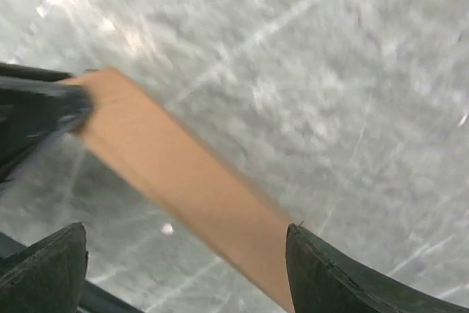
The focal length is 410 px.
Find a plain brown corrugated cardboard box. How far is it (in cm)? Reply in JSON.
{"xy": [135, 137], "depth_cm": 21.0}
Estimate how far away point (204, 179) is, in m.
0.206
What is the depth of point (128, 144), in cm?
21.1
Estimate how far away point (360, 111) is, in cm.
33.2
